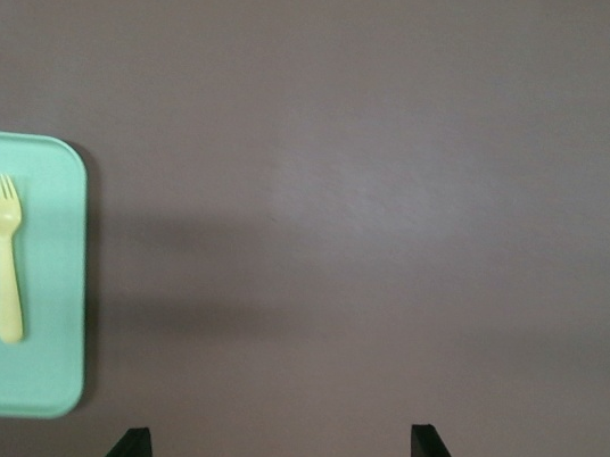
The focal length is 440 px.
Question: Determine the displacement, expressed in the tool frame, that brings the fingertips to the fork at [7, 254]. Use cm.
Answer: left 26.9, up 4.8, forward 25.2

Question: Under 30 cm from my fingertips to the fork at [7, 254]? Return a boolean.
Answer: False

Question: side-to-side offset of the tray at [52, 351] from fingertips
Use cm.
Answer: left 23.7

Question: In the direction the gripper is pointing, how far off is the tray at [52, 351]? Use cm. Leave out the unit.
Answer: 25.7

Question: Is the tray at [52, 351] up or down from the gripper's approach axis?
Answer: down

